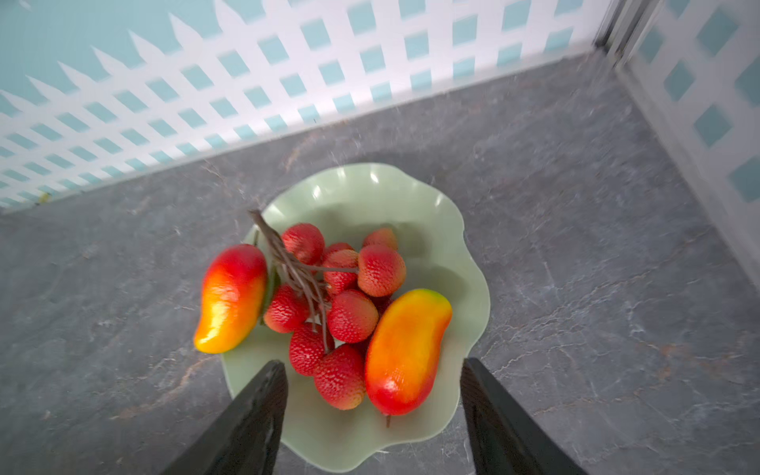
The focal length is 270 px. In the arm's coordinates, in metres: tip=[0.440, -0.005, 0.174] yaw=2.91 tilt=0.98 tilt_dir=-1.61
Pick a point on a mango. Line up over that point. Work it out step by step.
Mango: at (405, 345)
Going straight down, the gripper lands at: (406, 377)
Offset right in the picture ≈ 0.000 m
Offset up in the picture ≈ 0.017 m
Picture right, in the arm's axes = (cos(yaw), sin(yaw)) = (cos(2.91), sin(2.91)) = (-0.973, 0.230)
Picture up, in the arm's axes = (-sin(yaw), cos(yaw)) = (-0.230, -0.973)
Move = offset right × picture right + offset up × picture up = 0.000 × (-0.973, 0.230) + 0.017 × (-0.230, -0.973) = (-0.004, -0.017) m
New position = tip + move = (0.440, -0.005) + (-0.004, -0.017) = (0.436, -0.022) m
Distance to move = √((-0.004)² + (-0.017)²) = 0.017 m
Lined up already (within 0.02 m)? 0.017 < 0.02, so yes
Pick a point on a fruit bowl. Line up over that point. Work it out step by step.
Fruit bowl: at (362, 196)
Going straight down, the gripper lands at: (406, 377)
Offset right in the picture ≈ -0.040 m
Offset up in the picture ≈ 0.154 m
Picture right, in the arm's axes = (cos(yaw), sin(yaw)) = (cos(2.91), sin(2.91)) = (-0.973, 0.230)
Picture up, in the arm's axes = (-sin(yaw), cos(yaw)) = (-0.230, -0.973)
Move = offset right × picture right + offset up × picture up = -0.040 × (-0.973, 0.230) + 0.154 × (-0.230, -0.973) = (0.004, -0.159) m
New position = tip + move = (0.440, -0.005) + (0.004, -0.159) = (0.444, -0.164) m
Distance to move = √(0.004² + (-0.159)²) = 0.159 m
Lined up already (within 0.02 m)? 0.159 ≥ 0.02, so no
